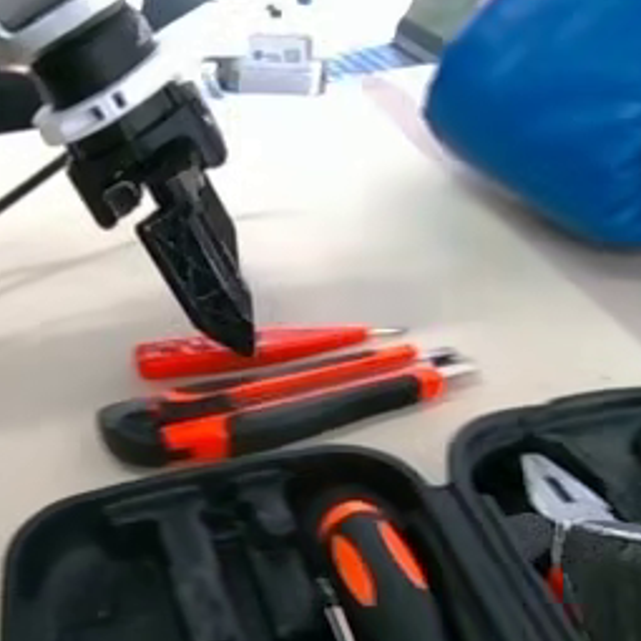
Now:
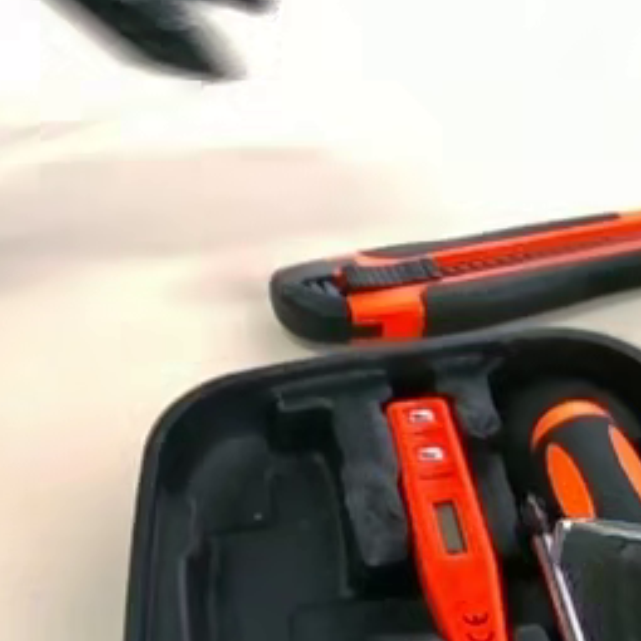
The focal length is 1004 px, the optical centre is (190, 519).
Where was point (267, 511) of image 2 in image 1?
[110, 608]
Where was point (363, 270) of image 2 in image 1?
[174, 404]
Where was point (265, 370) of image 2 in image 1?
[99, 492]
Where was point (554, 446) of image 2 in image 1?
[337, 537]
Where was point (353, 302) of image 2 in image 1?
[166, 432]
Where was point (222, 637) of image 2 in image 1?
out of view
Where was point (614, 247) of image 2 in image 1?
[373, 378]
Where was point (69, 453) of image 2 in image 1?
out of view
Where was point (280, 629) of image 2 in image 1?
out of view
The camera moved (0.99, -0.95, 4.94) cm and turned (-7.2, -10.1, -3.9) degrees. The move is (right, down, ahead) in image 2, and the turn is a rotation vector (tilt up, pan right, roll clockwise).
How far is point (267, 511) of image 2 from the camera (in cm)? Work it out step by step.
Same point in image 1: (110, 608)
Lens distortion: small
With the camera's turn undone = (110, 608) rotated by (7.2, 10.1, 3.9) degrees = (286, 482)
Shift in y = 482 − 511 = -29 px
Pixels from centre = 482 − 519 = -37 px
Depth = (focal length × move down − pixels from centre × move ahead) ÷ shift = (1004 × (-0.95) − (-37) × 4.94) ÷ (-29) = (-953.8 − (-182.78)) ÷ (-29) = -771.02 ÷ (-29) = 26.6 cm
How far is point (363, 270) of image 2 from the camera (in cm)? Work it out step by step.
Same point in image 1: (174, 404)
Lens distortion: small
With the camera's turn undone = (174, 404) rotated by (7.2, 10.1, 3.9) degrees = (367, 276)
Shift in y = 276 − 270 = 6 px, too small to triangulate
Depth ≈ 32.2 cm
